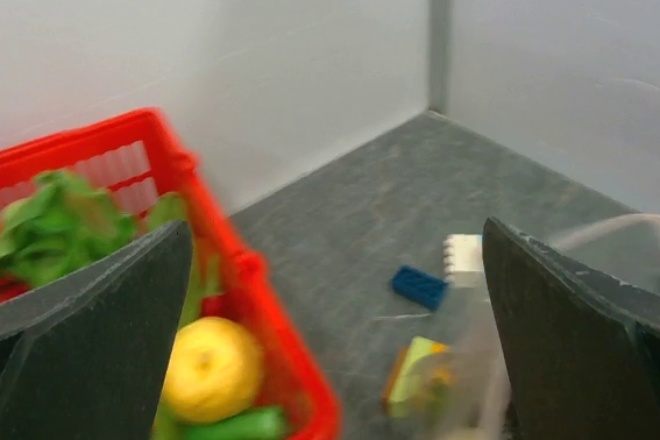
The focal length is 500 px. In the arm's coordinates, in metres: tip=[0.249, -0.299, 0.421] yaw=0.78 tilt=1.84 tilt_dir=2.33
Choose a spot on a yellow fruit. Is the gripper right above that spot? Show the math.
Yellow fruit: pixel (215, 373)
Spot straight below the gripper: below the picture
Offset right in the picture ≈ -0.098 m
Offset up in the picture ≈ 0.084 m
Picture right, in the arm's axes = (cos(yaw), sin(yaw)) = (cos(0.78), sin(0.78)) = (0.711, 0.703)
Picture up, in the arm's axes = (-sin(yaw), cos(yaw)) = (-0.703, 0.711)
Move = offset right × picture right + offset up × picture up = -0.098 × (0.711, 0.703) + 0.084 × (-0.703, 0.711) = (-0.129, -0.009) m
New position = tip + move = (0.249, -0.299) + (-0.129, -0.009) = (0.120, -0.308) m
Length of the move = √((-0.129)² + (-0.009)²) = 0.129 m
Lined up (within 0.02 m)? 0.129 ≥ 0.02, so no
